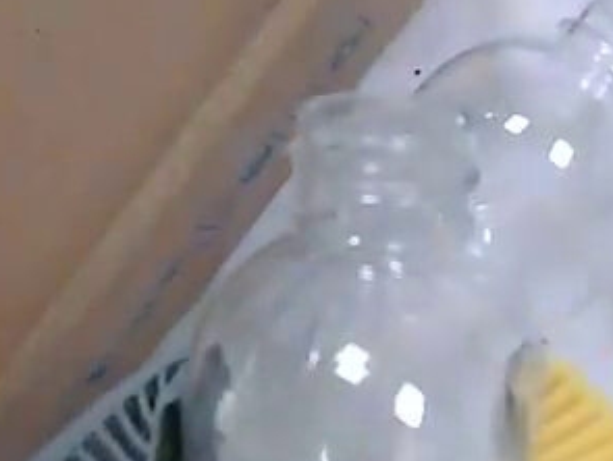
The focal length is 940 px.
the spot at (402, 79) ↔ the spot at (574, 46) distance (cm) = 3.3
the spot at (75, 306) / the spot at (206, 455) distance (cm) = 3.3
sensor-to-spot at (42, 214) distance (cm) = 20.5
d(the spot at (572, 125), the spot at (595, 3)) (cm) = 2.3
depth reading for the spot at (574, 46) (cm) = 17.3
